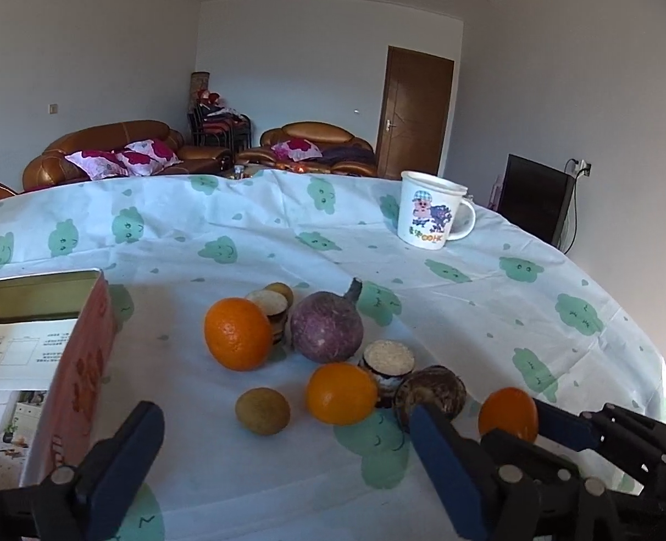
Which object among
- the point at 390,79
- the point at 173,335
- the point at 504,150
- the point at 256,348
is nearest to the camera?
the point at 256,348

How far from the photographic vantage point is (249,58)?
3.798m

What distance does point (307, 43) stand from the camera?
3702 millimetres

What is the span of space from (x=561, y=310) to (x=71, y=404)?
18.61 inches

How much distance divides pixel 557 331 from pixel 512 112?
117.97 inches

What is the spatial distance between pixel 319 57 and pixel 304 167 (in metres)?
2.555

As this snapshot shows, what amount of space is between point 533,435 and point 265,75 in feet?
15.497

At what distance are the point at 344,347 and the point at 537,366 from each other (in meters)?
0.195

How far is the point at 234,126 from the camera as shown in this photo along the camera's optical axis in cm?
379.0

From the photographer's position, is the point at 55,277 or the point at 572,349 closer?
the point at 55,277

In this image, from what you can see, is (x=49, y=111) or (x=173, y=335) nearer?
(x=173, y=335)

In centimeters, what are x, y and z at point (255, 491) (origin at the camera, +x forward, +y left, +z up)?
(13.0, 3.4, -10.4)

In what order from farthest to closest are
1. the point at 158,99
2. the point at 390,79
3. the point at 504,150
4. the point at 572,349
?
the point at 390,79
the point at 158,99
the point at 504,150
the point at 572,349

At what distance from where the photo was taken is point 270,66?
3843 mm

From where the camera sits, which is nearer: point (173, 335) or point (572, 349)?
point (173, 335)

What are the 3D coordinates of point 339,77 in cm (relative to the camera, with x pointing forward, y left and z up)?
(388.0, -17.0, 252.1)

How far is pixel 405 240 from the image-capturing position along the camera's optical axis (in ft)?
1.603

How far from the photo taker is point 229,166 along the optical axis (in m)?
3.472

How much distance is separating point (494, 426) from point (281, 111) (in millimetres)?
4574

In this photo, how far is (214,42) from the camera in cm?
370.5

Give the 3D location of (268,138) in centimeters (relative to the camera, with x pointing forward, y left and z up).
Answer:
(384.6, 73.8, 162.8)

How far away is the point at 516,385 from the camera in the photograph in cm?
23.2

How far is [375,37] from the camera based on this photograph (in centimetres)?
362.8
